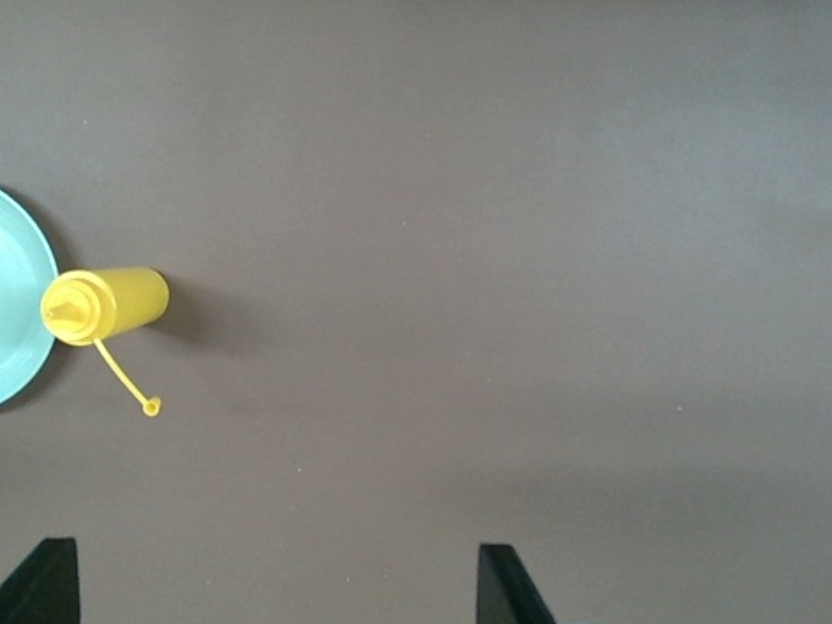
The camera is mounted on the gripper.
(1) Do you know how far the fingertips are from the yellow squeeze bottle at (99, 305)?
Solution: 29.4 centimetres
